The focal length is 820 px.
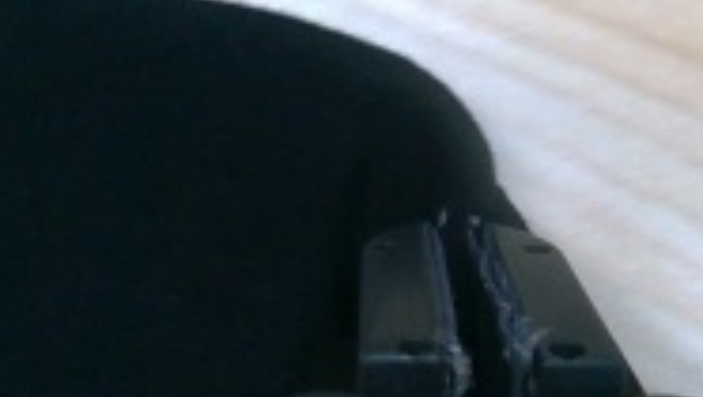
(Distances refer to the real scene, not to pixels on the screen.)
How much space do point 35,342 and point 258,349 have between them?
2.7 centimetres

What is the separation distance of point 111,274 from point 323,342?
2.7 centimetres

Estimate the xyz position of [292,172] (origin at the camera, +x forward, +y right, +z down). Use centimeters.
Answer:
(10.4, -0.7, -0.3)

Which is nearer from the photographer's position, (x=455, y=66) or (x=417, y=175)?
(x=417, y=175)

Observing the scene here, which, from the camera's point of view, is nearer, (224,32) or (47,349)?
(47,349)

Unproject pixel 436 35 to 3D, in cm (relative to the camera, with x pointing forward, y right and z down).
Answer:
(13.3, 1.4, -2.6)

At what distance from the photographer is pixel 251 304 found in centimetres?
9.7

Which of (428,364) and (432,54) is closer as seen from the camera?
(428,364)

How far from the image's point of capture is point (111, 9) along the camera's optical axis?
0.398ft

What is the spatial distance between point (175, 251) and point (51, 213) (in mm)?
17

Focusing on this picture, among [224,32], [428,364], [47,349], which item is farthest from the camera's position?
[224,32]

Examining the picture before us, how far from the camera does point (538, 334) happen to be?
77 millimetres

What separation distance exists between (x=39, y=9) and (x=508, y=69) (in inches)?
2.78

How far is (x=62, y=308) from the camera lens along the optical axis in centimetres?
9.8

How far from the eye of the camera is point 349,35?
0.125 m

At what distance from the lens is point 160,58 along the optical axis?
0.115 metres

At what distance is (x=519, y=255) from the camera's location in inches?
3.55

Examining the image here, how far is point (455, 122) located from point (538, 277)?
0.028 meters

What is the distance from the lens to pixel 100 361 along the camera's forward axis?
0.095m

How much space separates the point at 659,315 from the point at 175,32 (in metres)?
0.079

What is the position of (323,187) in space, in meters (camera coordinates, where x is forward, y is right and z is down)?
(0.102, -0.003, -0.001)

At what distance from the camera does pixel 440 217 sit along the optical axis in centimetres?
10.0

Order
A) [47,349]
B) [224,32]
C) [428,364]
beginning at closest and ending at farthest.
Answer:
[428,364], [47,349], [224,32]
